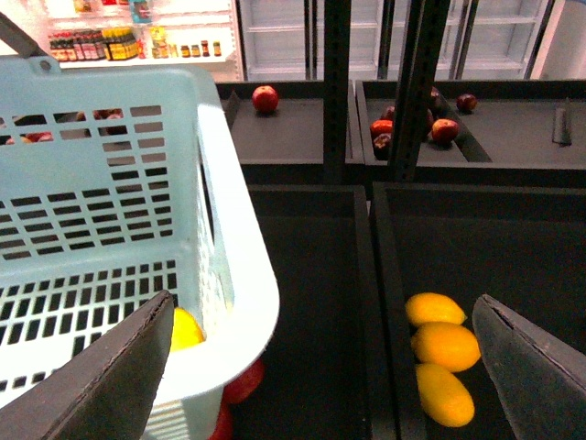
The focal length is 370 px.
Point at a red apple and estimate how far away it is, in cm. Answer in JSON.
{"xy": [265, 96], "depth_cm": 134.8}
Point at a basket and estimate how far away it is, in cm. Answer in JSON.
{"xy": [126, 208], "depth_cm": 35.7}
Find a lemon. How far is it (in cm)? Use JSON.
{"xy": [426, 307], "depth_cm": 55.0}
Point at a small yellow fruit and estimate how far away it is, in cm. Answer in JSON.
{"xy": [446, 401], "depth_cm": 43.1}
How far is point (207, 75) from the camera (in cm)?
29.5
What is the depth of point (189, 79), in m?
0.30
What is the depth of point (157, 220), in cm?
37.6
